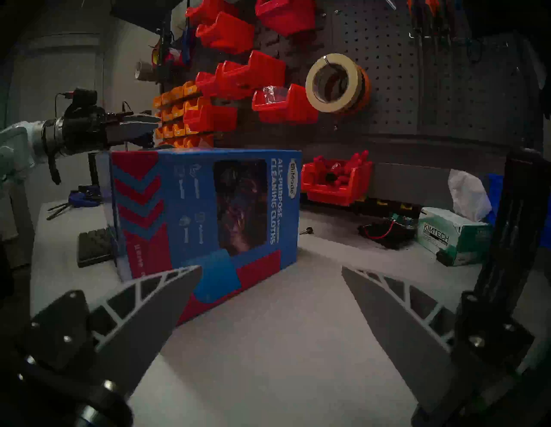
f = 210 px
<question>Please verify whether the lens is less than 20 in from the spot at pixel (94,259). Write 1 for yes and 0 for no.</question>
<answer>1</answer>
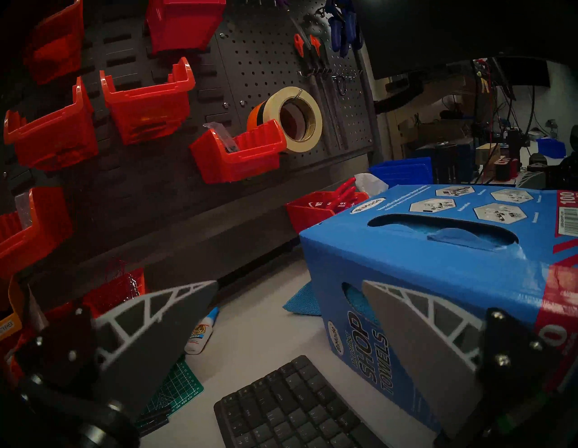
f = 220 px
<question>Please verify whether the lens is less than 20 in from the spot at pixel (182,127). Write 1 for yes and 0 for no.</question>
<answer>1</answer>
